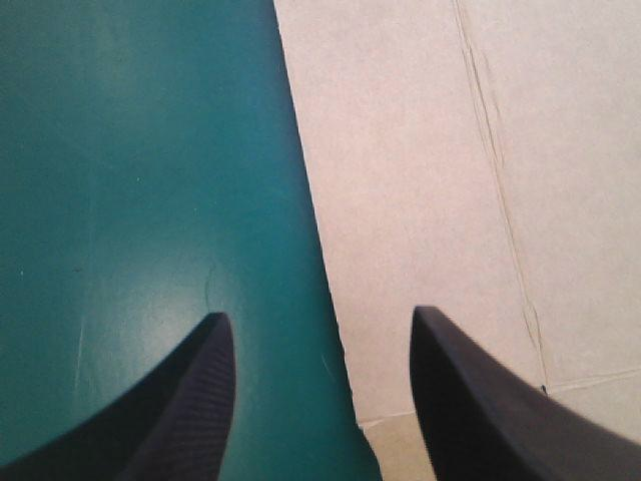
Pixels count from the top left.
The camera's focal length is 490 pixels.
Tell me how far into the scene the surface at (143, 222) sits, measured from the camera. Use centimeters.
28.7 cm
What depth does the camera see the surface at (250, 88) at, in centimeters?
28.5 cm
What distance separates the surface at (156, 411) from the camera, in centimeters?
7.7 cm
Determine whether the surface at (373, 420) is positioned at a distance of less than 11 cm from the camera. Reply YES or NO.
NO
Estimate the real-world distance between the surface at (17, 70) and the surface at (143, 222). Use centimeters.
12.5 cm
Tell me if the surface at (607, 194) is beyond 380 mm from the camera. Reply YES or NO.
NO
